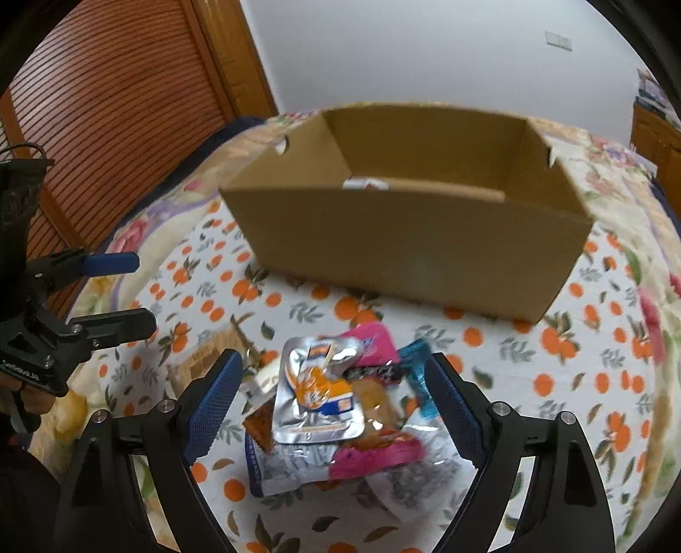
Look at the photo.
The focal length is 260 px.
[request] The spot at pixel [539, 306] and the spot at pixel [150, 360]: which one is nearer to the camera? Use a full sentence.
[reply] The nearer to the camera, of the spot at pixel [539, 306] and the spot at pixel [150, 360], is the spot at pixel [539, 306].
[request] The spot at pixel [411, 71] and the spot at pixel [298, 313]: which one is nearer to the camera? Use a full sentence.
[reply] The nearer to the camera, of the spot at pixel [411, 71] and the spot at pixel [298, 313], is the spot at pixel [298, 313].
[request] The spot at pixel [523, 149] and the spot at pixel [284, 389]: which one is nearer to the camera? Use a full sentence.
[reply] The nearer to the camera, of the spot at pixel [523, 149] and the spot at pixel [284, 389], is the spot at pixel [284, 389].
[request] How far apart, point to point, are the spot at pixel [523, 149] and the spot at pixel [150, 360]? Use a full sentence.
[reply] Going straight from the spot at pixel [523, 149] to the spot at pixel [150, 360] covers 53.8cm.
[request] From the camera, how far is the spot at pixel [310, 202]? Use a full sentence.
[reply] The spot at pixel [310, 202] appears at a camera distance of 18.5cm.
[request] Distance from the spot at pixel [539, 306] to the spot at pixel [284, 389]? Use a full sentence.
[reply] The spot at pixel [284, 389] and the spot at pixel [539, 306] are 21.5cm apart.
